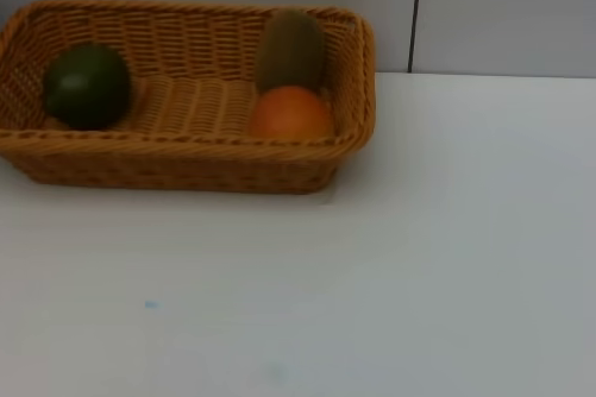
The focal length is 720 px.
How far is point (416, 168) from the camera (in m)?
0.599
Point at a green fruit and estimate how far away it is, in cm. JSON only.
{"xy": [86, 82], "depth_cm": 56.6}
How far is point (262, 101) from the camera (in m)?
0.575
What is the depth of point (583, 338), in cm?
48.2
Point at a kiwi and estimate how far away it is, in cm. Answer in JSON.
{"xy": [292, 46], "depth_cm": 60.0}
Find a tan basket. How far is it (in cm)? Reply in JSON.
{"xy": [181, 138], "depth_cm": 51.7}
